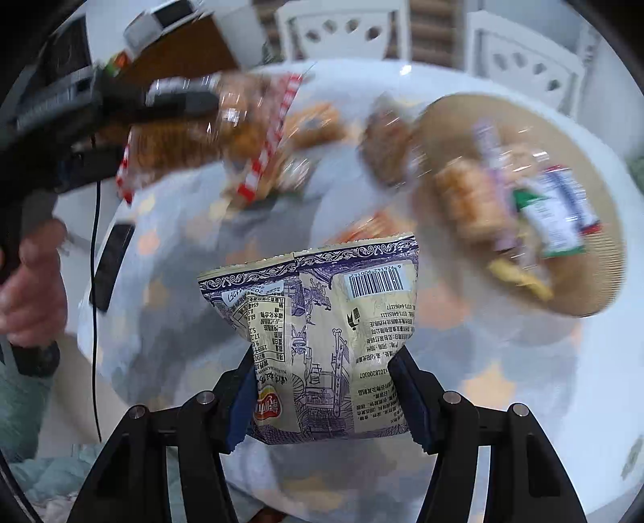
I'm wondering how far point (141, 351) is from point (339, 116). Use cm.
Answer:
Roughly 41.1 centimetres in a straight line.
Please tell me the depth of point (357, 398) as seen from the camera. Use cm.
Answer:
The camera is 9.3 centimetres from point (357, 398).
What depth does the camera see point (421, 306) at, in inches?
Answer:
I'd say 7.9 inches.
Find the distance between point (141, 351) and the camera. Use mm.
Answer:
Somewhere near 241 millimetres.
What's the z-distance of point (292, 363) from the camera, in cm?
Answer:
I'd say 9.4 centimetres.
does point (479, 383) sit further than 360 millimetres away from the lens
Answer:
No.
